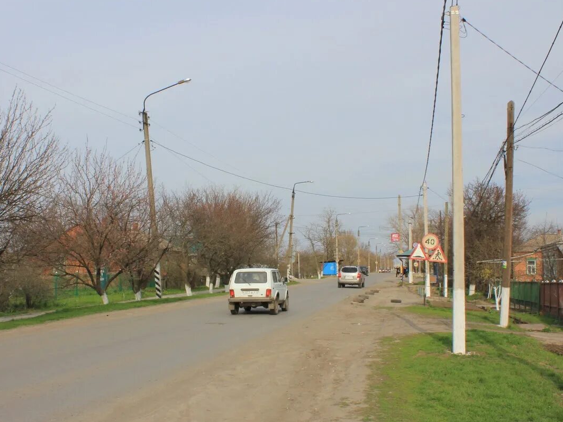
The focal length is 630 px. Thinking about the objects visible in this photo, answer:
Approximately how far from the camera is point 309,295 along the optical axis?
38913 mm

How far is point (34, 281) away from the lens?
105 ft

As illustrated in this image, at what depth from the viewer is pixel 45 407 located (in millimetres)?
8097

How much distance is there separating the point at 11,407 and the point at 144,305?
22.5 meters

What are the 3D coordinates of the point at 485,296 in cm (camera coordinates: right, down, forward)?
(1431, 603, 4514)

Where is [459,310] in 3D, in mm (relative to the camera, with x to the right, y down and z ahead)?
(3496, 1969, 12601)

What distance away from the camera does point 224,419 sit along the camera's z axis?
25.6 feet

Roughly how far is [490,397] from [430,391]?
2.86 feet

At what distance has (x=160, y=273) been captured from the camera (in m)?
34.2

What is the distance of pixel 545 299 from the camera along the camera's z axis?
28444 millimetres

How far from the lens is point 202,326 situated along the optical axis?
19.5 m

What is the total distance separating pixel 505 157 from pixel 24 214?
16.1m

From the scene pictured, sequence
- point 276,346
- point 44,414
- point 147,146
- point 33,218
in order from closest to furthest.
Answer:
1. point 44,414
2. point 276,346
3. point 33,218
4. point 147,146

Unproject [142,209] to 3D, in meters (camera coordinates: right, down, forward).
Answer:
(-7.40, -0.07, 33.18)

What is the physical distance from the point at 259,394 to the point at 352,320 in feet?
42.2

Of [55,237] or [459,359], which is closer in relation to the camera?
[459,359]

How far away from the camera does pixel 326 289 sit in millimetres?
49775

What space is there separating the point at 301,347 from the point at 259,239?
41.3m

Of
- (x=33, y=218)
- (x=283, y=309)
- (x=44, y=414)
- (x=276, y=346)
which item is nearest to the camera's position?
(x=44, y=414)

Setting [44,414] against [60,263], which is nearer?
[44,414]

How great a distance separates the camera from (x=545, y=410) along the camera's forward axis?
7921 mm

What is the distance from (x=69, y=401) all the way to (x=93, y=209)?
23474 millimetres

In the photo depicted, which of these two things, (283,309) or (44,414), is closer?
(44,414)
